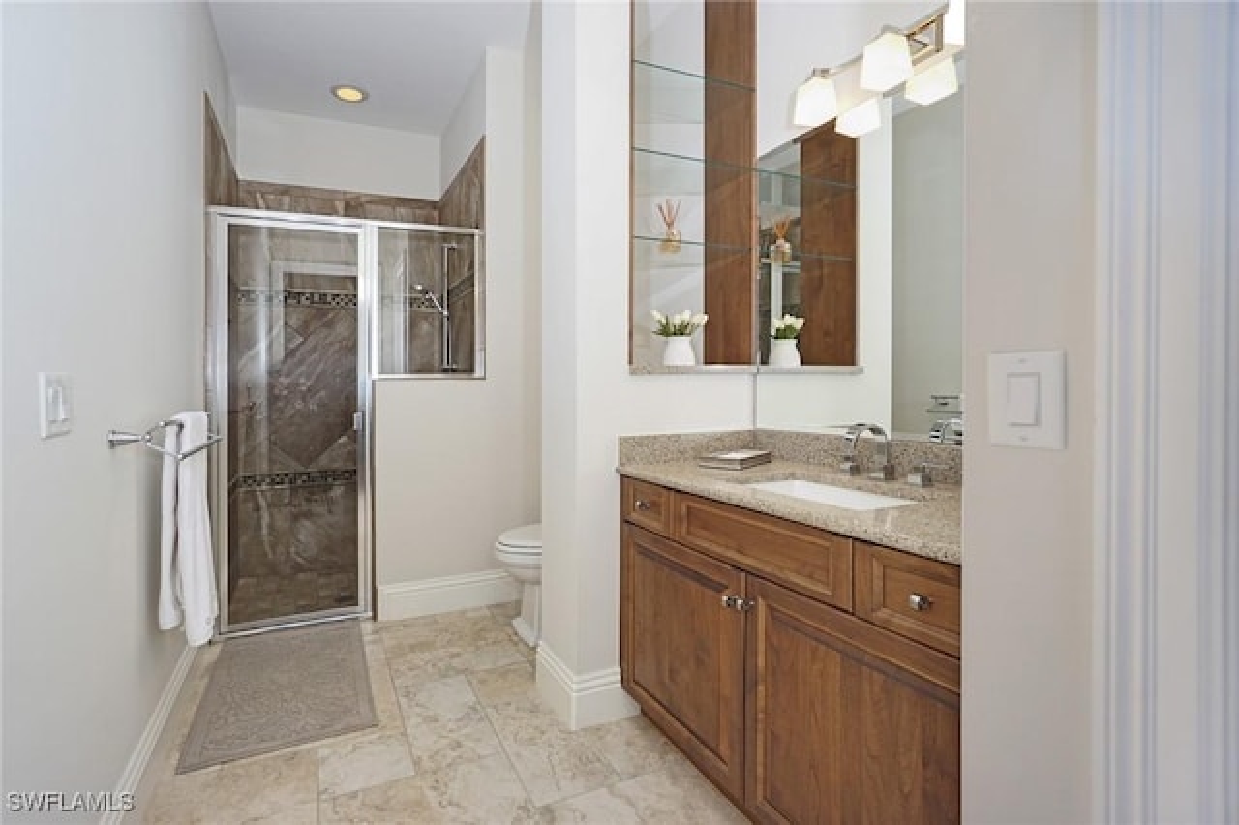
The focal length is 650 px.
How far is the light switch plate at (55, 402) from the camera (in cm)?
121.9
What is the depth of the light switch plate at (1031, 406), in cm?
75.2
